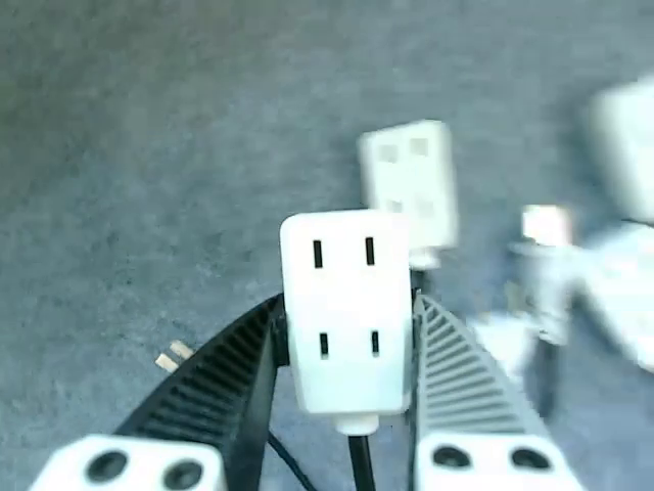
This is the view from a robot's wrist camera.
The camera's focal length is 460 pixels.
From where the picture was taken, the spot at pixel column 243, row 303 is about 21.7 cm away.
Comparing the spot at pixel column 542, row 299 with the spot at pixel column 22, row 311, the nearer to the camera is the spot at pixel column 542, row 299.
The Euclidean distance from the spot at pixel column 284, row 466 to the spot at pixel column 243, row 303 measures 8.0 cm.
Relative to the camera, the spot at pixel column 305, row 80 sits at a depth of 20.2 cm.
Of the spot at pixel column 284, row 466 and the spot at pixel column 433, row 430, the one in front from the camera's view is the spot at pixel column 433, row 430.
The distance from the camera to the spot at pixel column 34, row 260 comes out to 24.0 cm.
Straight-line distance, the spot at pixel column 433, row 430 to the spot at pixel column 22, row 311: 24.1 cm.
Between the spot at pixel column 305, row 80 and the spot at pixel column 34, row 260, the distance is 16.7 cm.
